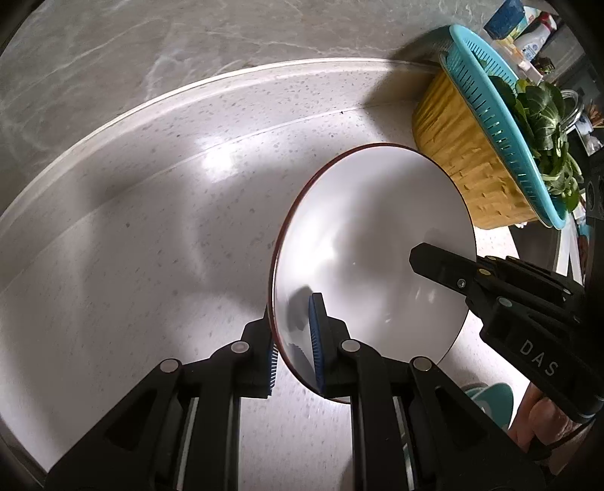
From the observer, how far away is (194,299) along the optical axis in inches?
7.94

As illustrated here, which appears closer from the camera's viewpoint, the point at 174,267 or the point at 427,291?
the point at 427,291

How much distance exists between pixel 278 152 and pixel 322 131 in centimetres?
6.4

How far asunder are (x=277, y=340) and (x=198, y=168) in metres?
0.21

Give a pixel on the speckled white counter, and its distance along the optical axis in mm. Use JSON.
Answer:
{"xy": [150, 226], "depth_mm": 208}

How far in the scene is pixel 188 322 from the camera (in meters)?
0.20

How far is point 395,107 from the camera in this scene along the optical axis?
0.30 metres

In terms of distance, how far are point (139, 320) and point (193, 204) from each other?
13.2 cm

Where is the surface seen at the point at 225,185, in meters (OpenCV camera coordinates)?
(-0.075, -0.063, 0.232)

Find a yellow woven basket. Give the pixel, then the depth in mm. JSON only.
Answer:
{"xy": [464, 150], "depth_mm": 209}

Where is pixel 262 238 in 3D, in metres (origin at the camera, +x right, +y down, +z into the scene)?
(-0.034, -0.007, 0.229)

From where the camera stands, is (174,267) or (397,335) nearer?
(397,335)

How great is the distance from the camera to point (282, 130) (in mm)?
256

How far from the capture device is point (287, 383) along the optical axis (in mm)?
191

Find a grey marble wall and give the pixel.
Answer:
(188, 45)

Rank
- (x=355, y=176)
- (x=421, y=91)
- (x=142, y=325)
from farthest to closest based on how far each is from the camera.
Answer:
(x=421, y=91) → (x=142, y=325) → (x=355, y=176)

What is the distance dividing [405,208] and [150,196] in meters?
0.24

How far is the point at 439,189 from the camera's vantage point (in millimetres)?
128

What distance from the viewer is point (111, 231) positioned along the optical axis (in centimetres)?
19.7

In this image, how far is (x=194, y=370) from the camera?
6.5 centimetres

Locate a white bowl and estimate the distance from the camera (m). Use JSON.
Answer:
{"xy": [373, 241], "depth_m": 0.152}
